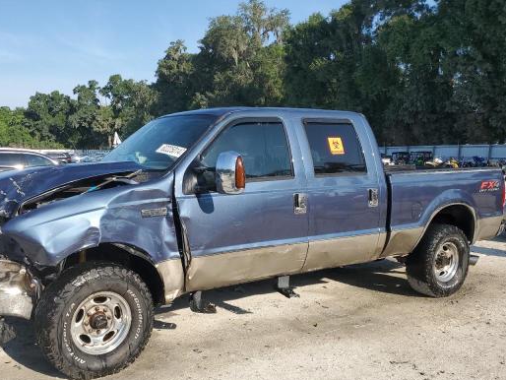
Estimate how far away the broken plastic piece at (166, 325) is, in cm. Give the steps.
Edges: (153, 323), (176, 328)
True span ≈ 21.1 cm
Span in the image = √((176 - 153)² + (328 - 323)²) = 24 px
Focal length ≈ 530 px
Depth = focal length × true span / span in the image = 530 × 21.1 / 24 = 466.0 cm
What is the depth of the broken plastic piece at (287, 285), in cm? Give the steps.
Edges: (280, 276), (290, 298)
True span ≈ 23.0 cm
Span in the image = √((290 - 280)² + (298 - 276)²) = 24 px
Depth = focal length × true span / span in the image = 530 × 23.0 / 24 = 507.9 cm
